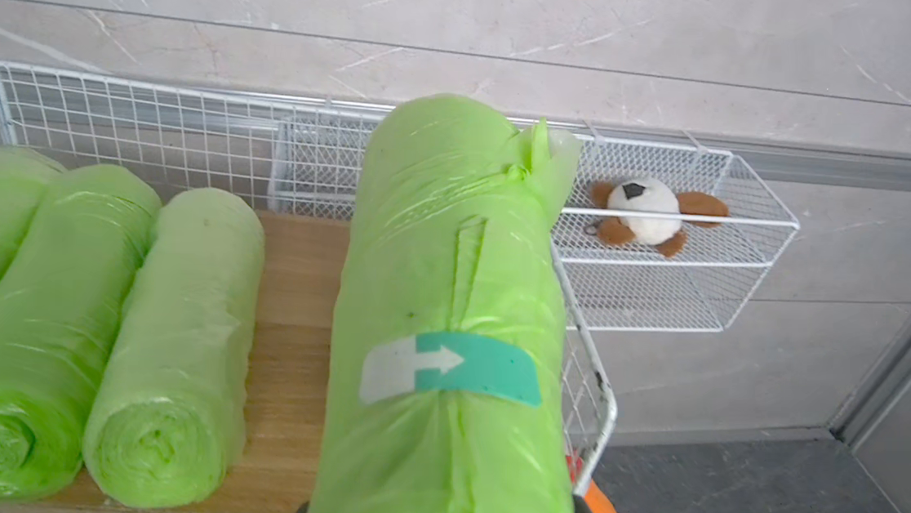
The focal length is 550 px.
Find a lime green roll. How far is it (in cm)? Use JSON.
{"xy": [446, 283], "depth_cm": 9.5}
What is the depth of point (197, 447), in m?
0.186
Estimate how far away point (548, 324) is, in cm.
10.0
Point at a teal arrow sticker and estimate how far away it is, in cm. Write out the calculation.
Location: (451, 371)
Opposite edges: (362, 367), (537, 371)
Size in pixels = sqrt((537 - 362)**2 + (371 - 367)**2) = 175 px
Actual size ~ 2.8 cm
Distance from the camera = focal length * actual size / size in pixels = 550 * 2.8 / 175 = 8.8 cm
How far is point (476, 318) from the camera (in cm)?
9.1
